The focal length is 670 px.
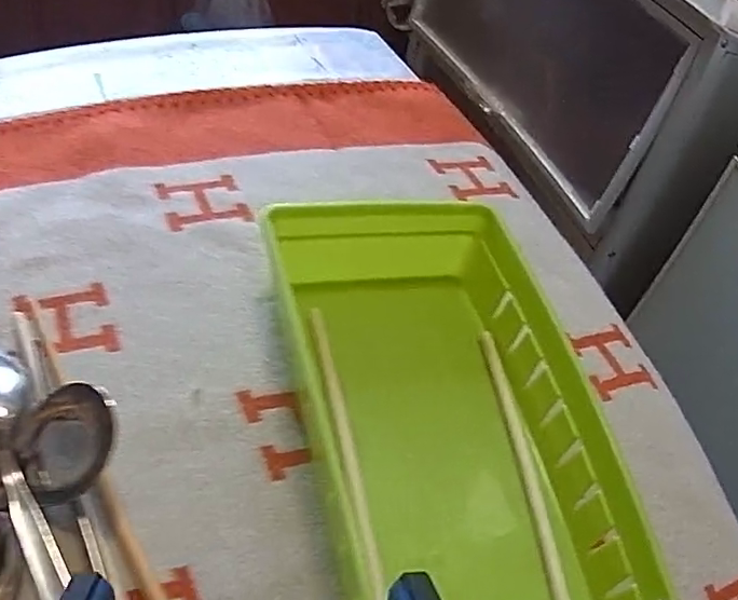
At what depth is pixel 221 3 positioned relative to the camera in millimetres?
992

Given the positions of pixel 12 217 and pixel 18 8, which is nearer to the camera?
pixel 12 217

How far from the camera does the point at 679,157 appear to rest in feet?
2.30

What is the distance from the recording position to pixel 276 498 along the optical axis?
0.25m

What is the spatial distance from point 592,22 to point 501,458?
678 millimetres

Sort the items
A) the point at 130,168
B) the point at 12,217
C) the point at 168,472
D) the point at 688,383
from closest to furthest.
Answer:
1. the point at 168,472
2. the point at 12,217
3. the point at 130,168
4. the point at 688,383

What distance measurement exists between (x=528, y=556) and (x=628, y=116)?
63.5 cm

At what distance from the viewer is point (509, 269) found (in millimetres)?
317

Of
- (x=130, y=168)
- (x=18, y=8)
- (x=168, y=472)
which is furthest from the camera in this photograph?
(x=18, y=8)

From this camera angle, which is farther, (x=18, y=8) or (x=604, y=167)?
(x=18, y=8)

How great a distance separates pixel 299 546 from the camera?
0.24 metres

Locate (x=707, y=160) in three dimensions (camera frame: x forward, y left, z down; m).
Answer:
(0.700, -0.401, -0.175)

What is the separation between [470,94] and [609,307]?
0.67m

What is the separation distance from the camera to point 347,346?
30.8 centimetres

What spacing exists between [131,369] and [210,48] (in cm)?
31.8

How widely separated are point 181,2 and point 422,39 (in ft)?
1.35

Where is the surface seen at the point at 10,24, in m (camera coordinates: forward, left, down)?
(0.884, 0.540, -0.465)

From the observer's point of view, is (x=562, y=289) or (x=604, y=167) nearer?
(x=562, y=289)

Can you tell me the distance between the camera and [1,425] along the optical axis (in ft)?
0.76

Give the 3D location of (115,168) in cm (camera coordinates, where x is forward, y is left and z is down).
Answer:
(36.4, 14.4, -8.0)

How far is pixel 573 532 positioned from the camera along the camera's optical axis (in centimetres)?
26.4

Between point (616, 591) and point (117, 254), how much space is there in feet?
0.92

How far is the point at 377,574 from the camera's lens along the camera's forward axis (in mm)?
234
